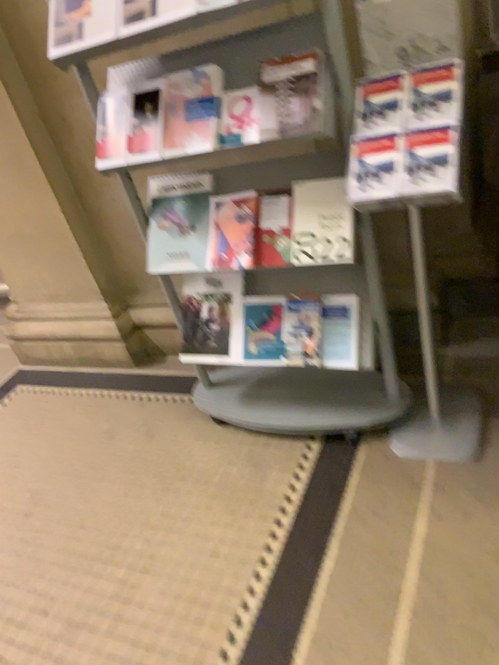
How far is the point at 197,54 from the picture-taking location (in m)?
1.48

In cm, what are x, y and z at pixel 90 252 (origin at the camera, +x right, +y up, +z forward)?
(-65, 30, 226)

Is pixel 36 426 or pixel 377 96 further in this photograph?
pixel 36 426

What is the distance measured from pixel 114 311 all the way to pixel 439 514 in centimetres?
153

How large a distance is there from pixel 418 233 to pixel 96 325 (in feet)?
5.10

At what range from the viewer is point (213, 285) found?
5.71ft

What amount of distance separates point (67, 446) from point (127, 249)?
0.82 m

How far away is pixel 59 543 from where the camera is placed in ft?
5.51

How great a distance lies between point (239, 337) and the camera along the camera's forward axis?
5.52 feet

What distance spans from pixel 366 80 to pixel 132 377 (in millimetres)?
1574

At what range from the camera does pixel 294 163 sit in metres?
1.54

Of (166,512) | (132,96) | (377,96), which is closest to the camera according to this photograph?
(377,96)

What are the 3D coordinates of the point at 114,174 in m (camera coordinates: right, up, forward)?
(-0.48, 0.54, 1.97)

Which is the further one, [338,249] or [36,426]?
[36,426]

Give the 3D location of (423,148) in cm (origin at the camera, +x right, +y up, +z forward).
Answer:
(36, 36, 112)

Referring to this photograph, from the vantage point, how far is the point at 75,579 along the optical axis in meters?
1.54

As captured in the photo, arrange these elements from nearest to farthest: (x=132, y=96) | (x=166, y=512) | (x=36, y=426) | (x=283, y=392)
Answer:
(x=132, y=96) < (x=166, y=512) < (x=283, y=392) < (x=36, y=426)

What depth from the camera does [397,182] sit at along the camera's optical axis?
44.9 inches

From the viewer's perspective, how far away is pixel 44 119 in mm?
2021

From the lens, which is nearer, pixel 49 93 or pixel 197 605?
pixel 197 605

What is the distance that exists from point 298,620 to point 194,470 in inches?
24.9

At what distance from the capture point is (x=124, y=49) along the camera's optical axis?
1.25 m

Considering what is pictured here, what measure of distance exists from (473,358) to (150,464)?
45.3 inches
